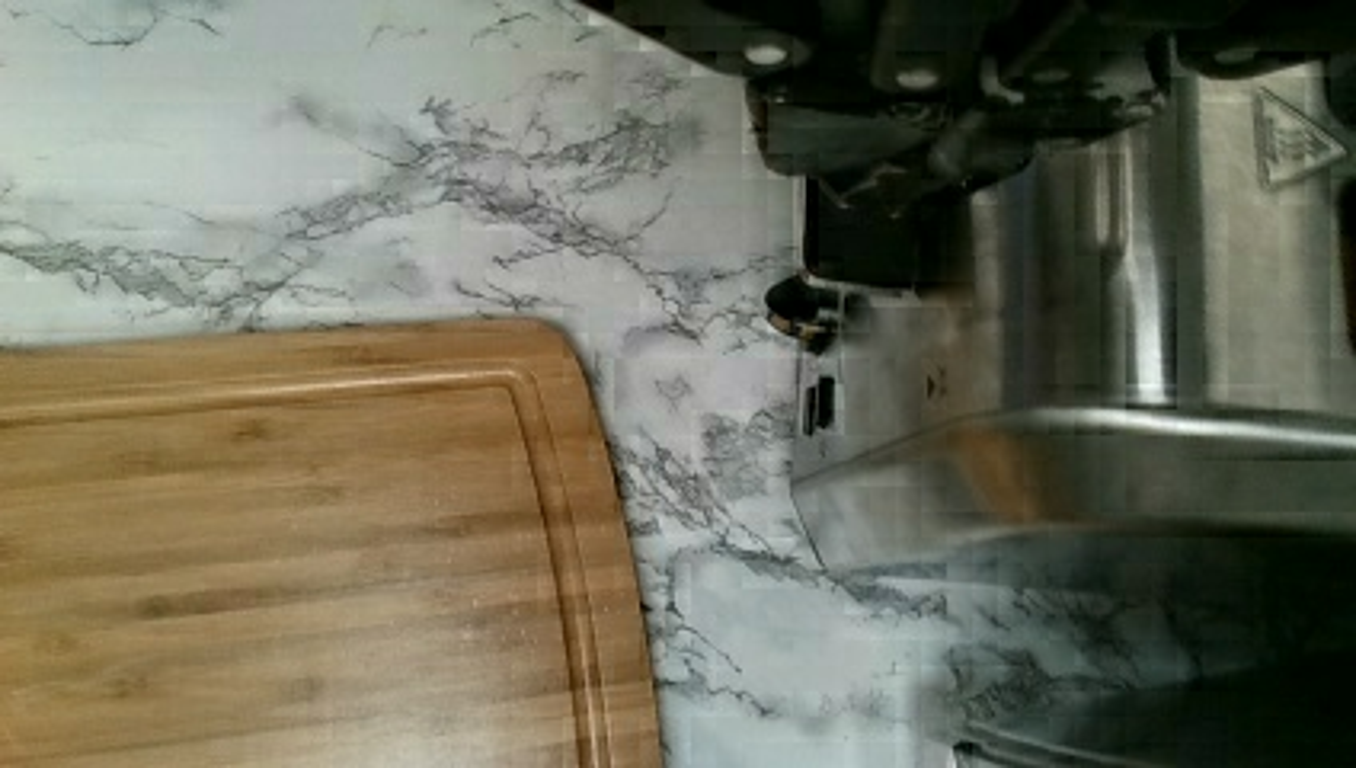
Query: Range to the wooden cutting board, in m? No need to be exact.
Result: The depth at the wooden cutting board is 0.31 metres.
